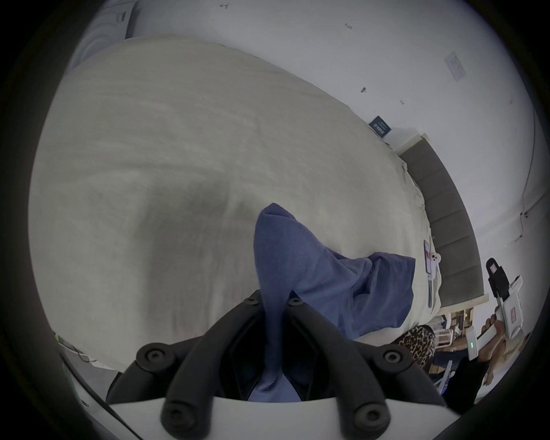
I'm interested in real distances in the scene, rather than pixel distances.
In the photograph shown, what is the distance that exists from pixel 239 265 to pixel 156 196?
0.129 m

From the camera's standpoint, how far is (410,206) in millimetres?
611

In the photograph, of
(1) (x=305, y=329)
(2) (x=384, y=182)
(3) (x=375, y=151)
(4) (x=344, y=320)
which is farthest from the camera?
(3) (x=375, y=151)

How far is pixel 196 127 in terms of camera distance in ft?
0.696

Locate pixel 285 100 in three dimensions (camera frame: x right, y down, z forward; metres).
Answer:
(0.028, -0.343, 0.384)

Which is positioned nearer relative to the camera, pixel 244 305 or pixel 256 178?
pixel 244 305

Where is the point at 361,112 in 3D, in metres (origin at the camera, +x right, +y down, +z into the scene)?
(0.596, -0.746, 0.858)

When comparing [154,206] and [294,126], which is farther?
[294,126]

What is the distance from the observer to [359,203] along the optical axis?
1.161 feet

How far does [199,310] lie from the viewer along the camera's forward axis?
0.458 feet

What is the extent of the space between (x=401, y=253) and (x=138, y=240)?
2.020 feet

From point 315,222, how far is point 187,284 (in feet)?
0.678

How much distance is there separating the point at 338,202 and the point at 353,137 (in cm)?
40.2

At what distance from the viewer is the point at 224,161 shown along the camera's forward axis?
216 millimetres

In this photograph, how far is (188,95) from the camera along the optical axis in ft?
0.744

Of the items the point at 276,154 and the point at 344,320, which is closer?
the point at 344,320

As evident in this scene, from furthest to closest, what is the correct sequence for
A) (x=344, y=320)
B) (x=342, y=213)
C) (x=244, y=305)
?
(x=342, y=213) → (x=344, y=320) → (x=244, y=305)

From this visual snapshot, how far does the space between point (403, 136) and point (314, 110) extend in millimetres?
1052

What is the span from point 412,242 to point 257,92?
0.734m

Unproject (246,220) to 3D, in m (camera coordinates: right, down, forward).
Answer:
(-0.037, 0.000, 0.202)

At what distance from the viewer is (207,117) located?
0.229 metres

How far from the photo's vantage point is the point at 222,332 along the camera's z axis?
60mm

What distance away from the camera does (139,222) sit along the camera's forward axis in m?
0.138
